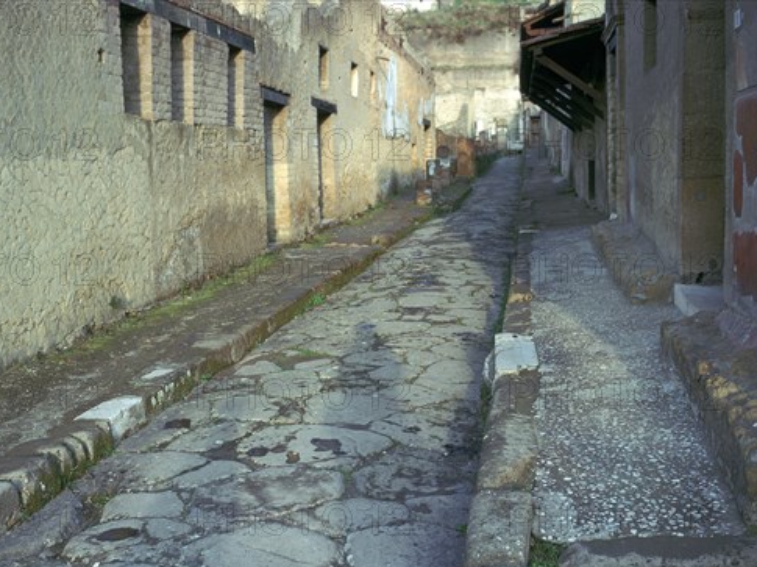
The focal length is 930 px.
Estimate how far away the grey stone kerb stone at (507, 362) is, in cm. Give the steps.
Opposite edges: (485, 360), (539, 360)
True span: about 28.2 cm
Span in pixels = 539 - 485 = 54 px
Depth = focal length * true span / span in pixels = 930 * 28.2 / 54 = 485.7 cm
